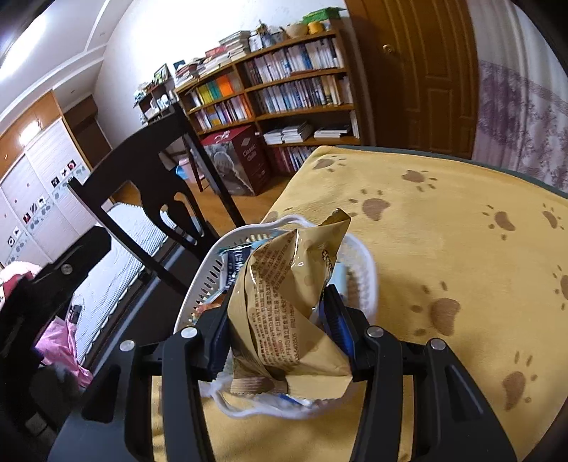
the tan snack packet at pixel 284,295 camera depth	84 millimeters
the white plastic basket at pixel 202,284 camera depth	205 millimeters
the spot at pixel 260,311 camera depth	78 millimeters
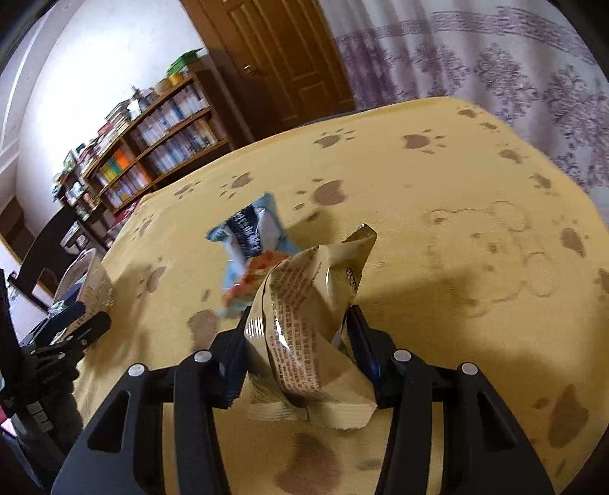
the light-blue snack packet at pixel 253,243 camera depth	179 millimeters
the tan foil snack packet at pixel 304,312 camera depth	83 millimeters
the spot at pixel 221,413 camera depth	128 millimeters
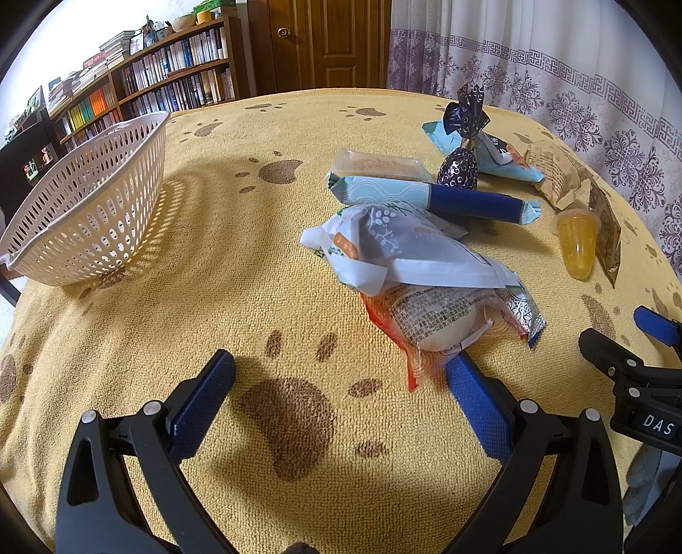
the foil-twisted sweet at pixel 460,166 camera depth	163 millimeters
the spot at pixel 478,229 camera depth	164 millimeters
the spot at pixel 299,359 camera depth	114 millimeters
